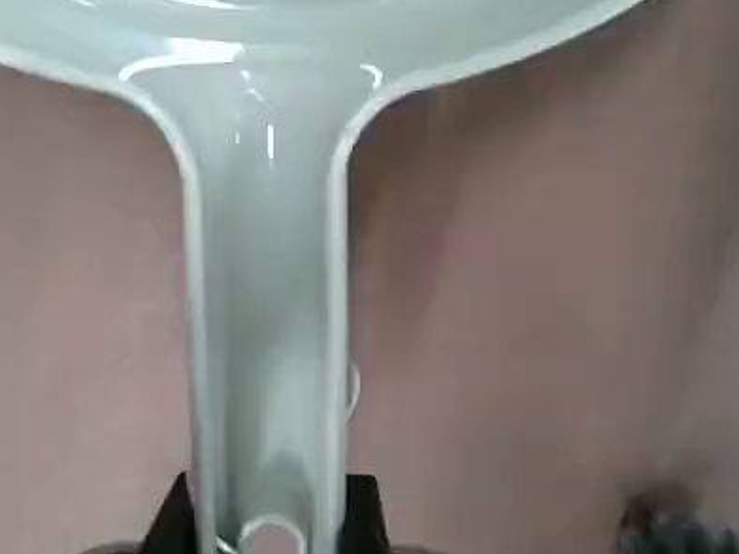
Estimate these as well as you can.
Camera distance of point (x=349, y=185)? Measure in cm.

20.0 cm

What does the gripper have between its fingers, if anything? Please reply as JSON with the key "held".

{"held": "handle of a pale grey, glossy object that looks like a dustpan"}

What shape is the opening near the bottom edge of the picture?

It is rounded, like a circle or an arch.

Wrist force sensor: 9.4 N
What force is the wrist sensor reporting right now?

The wrist force sensor reads 9.4 N.

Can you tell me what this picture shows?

A close view of a shiny pale grey object, probably a dustpan, with its handle between two black gripper fingers above a pinkish-brown surface.

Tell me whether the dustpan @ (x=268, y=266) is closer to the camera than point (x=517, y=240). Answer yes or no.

yes

